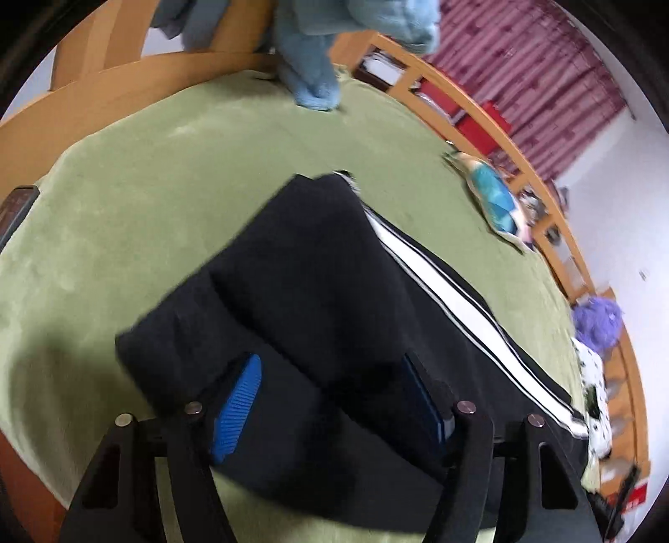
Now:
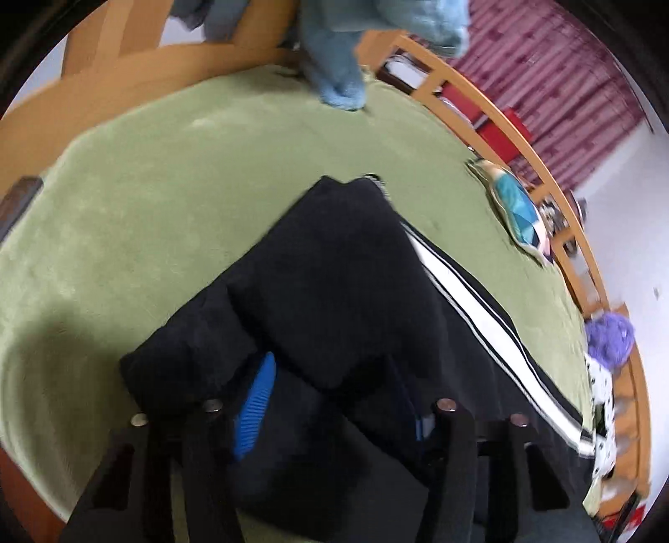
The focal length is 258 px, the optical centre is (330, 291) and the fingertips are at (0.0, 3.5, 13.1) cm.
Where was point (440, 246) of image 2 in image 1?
[414, 236]
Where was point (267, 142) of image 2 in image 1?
[246, 145]
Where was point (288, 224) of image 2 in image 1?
[263, 219]
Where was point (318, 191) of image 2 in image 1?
[290, 188]
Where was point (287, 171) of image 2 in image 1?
[264, 172]
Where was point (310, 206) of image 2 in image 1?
[283, 203]
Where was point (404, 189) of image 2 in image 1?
[382, 186]
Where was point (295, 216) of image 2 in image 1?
[270, 212]
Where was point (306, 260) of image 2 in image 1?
[281, 250]
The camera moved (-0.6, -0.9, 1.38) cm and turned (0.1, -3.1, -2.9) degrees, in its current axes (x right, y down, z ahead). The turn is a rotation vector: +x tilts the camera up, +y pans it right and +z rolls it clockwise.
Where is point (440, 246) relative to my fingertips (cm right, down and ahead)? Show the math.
In image 1: (414, 236)
Lens distortion: small
Without the rotation = (414, 236) rotated by (-0.1, 3.1, 2.9) degrees = (432, 240)
Parallax in x = 432 − 440 = -8 px, too small to triangulate
Depth ≈ 28.2 cm
Right of the camera ≈ 12.9 cm
Down from the camera ≈ -5.3 cm
Offset = (right, down, depth) − fingertips = (12.9, -5.3, 28.2) − (0.0, 3.5, 13.1) = (12.9, -8.8, 15.1) cm
Is that point where the fingertips would close? no
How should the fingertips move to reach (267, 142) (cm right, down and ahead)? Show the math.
In image 1: (246, 145)
Lens distortion: too large to triangulate
Depth ≈ 21.2 cm
Right of the camera ≈ -6.0 cm
Down from the camera ≈ -14.3 cm
Offset = (right, down, depth) − fingertips = (-6.0, -14.3, 21.2) − (0.0, 3.5, 13.1) = (-6.0, -17.8, 8.1) cm
Is that point where the fingertips would close? no
